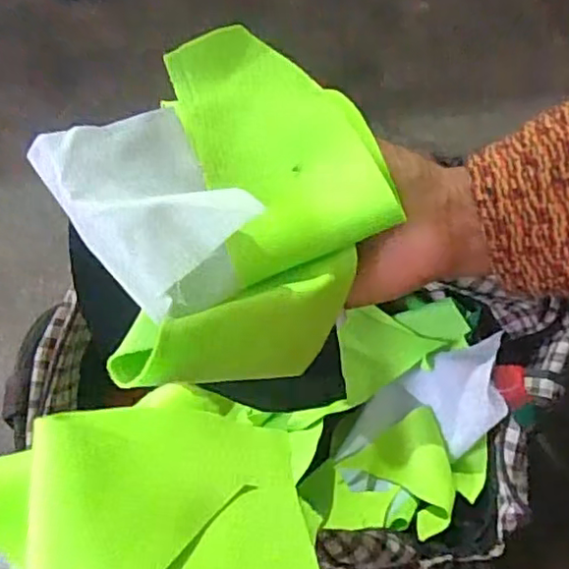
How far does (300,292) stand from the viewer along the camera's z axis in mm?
308

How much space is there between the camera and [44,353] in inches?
20.95

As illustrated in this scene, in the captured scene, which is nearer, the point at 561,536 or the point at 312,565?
the point at 312,565

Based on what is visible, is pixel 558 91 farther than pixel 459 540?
Yes

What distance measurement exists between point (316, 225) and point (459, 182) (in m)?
0.074

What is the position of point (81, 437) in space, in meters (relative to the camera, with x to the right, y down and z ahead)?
(-0.069, 0.052, 0.218)

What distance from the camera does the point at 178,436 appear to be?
9.79 inches

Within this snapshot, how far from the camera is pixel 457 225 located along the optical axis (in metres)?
0.315

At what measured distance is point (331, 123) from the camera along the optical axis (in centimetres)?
31.8

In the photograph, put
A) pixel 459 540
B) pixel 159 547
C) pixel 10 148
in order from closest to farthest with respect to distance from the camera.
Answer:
pixel 159 547 < pixel 459 540 < pixel 10 148

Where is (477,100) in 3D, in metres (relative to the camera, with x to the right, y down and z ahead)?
(0.261, -0.249, 0.866)

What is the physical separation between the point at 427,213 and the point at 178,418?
15.2 cm

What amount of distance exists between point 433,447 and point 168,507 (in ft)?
1.404

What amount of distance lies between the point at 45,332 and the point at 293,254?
0.310 metres

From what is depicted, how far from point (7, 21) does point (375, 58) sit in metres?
0.539

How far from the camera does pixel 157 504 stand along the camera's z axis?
21.9cm

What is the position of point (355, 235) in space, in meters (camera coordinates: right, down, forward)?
(0.034, -0.024, 0.310)

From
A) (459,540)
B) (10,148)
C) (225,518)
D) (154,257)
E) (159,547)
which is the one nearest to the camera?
(159,547)

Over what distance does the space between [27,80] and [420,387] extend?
0.680 m

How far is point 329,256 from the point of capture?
31.3 cm

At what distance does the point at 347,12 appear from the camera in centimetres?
90.4

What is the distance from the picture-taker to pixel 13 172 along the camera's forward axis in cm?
81.6
